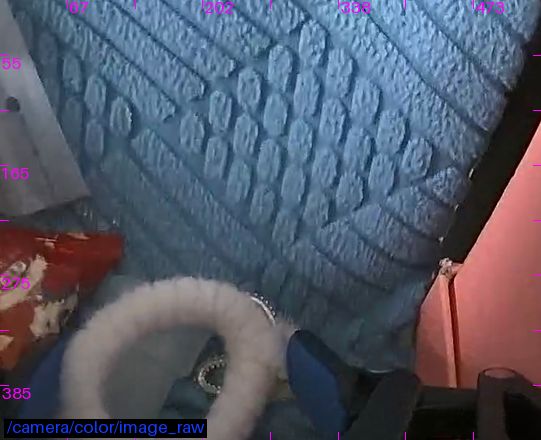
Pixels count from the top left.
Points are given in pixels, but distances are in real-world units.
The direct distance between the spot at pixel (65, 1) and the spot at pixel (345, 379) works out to 12.5 cm.
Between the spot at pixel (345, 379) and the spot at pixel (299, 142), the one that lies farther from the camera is the spot at pixel (299, 142).
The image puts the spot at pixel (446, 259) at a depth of 17.3 cm.
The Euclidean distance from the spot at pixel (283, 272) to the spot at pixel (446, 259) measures 5.5 cm.
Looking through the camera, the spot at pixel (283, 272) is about 18.6 cm away.
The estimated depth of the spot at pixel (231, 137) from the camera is 16.5 cm.
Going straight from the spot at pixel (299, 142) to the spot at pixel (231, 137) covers 2.2 cm.
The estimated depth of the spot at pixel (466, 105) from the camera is 13.8 cm.
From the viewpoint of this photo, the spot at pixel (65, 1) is 14.2 cm away.
